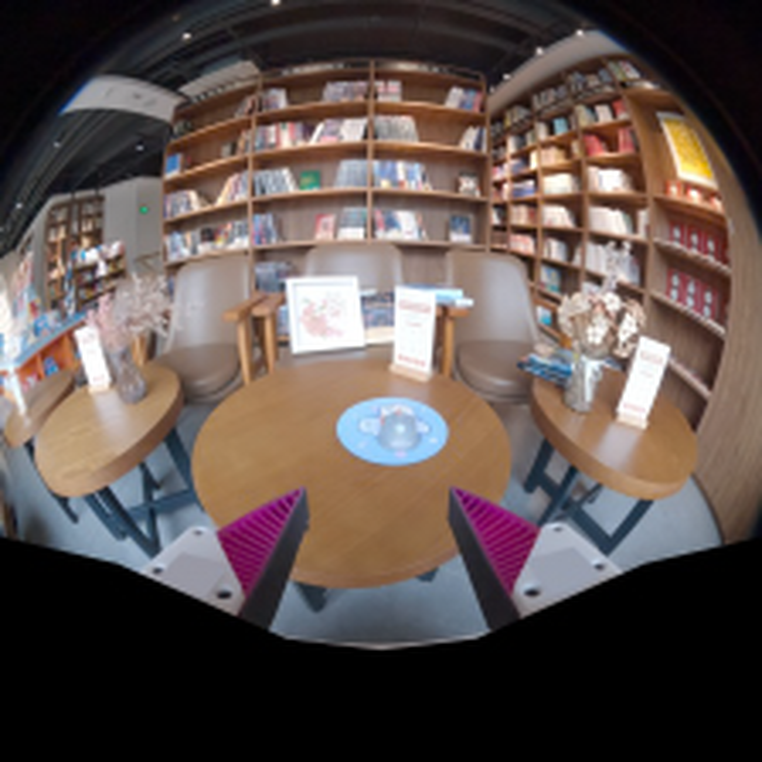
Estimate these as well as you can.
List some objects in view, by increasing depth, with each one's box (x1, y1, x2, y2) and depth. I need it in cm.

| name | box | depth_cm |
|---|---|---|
| round wooden side table | [194, 357, 510, 592] | 51.4 |
| glass vase | [565, 350, 602, 412] | 55.7 |
| round blue mat | [337, 398, 449, 466] | 56.0 |
| white sign stand | [388, 286, 435, 381] | 67.1 |
| white picture frame | [286, 276, 364, 354] | 110.9 |
| brown leather chair | [156, 255, 255, 401] | 119.5 |
| brown leather chair | [303, 242, 405, 293] | 123.8 |
| brown leather chair | [446, 248, 537, 405] | 130.2 |
| book | [299, 170, 320, 190] | 183.4 |
| book | [449, 214, 473, 245] | 198.9 |
| book | [313, 214, 337, 238] | 203.9 |

